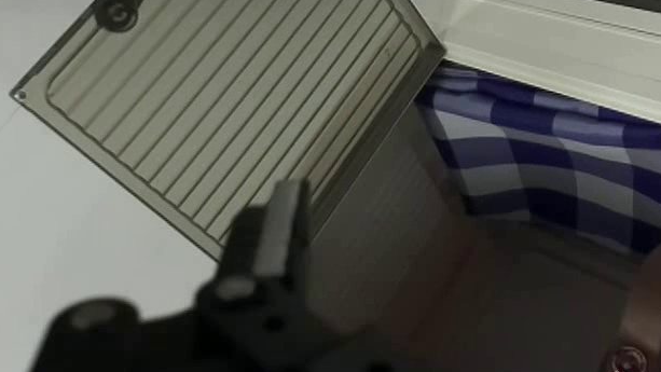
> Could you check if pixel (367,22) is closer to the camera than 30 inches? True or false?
true
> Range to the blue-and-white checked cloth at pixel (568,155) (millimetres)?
542 millimetres
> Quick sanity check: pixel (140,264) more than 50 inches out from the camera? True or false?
false
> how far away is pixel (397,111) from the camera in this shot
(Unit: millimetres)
515 millimetres
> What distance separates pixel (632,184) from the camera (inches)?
20.9 inches
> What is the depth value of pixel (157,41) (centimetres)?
41.6 centimetres
